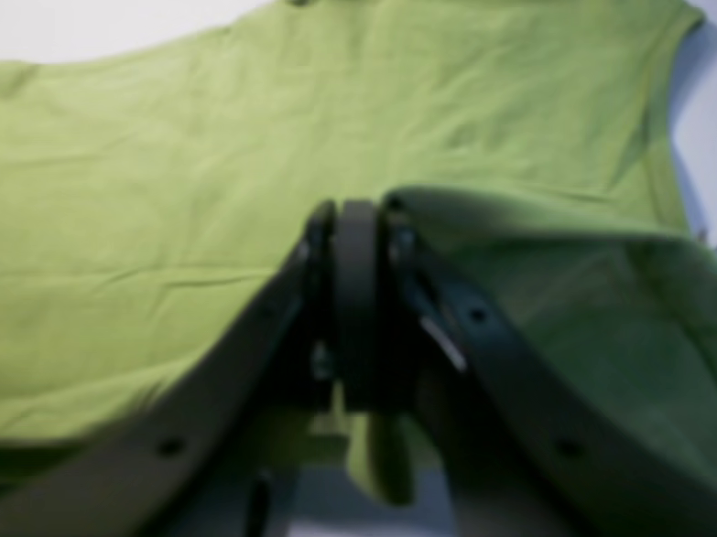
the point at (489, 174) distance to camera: 23.9 cm.
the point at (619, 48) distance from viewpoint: 24.6 cm.
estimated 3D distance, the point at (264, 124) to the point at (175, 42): 11.3 cm.
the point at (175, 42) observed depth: 35.1 cm.
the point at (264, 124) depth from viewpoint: 29.8 cm.
